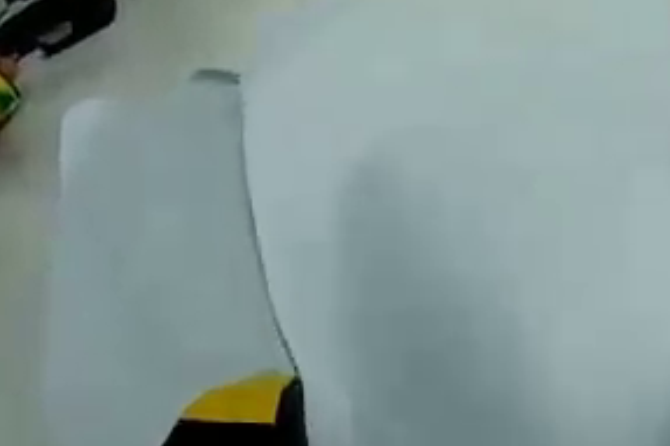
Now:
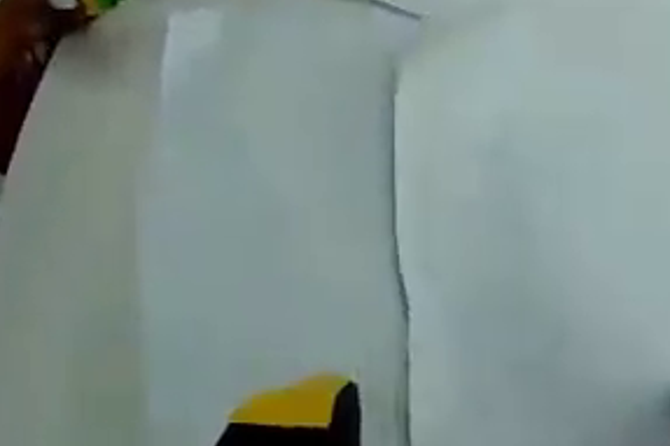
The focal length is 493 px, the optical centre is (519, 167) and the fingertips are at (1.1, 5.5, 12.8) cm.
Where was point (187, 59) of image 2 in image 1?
[82, 156]
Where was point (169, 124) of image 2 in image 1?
[70, 224]
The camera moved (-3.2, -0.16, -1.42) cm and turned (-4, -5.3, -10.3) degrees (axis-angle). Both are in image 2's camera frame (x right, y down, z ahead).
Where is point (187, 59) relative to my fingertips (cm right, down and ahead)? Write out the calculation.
Same point in image 1: (82, 156)
Lens distortion: too large to triangulate
Estimated depth ≈ 22.6 cm
Right of the camera ≈ -18.6 cm
Down from the camera ≈ -6.1 cm
Offset = (right, down, depth) − fingertips = (-18.6, -6.1, 22.6) − (1.1, 5.5, 12.8) = (-19.7, -11.6, 9.8) cm
Between the fingers? no
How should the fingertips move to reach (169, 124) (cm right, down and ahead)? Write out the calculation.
Same point in image 1: (70, 224)
Lens distortion: too large to triangulate
Estimated depth ≈ 18.7 cm
Right of the camera ≈ -16.3 cm
Down from the camera ≈ -2.0 cm
Offset = (right, down, depth) − fingertips = (-16.3, -2.0, 18.7) − (1.1, 5.5, 12.8) = (-17.4, -7.5, 5.9) cm
Between the fingers? no
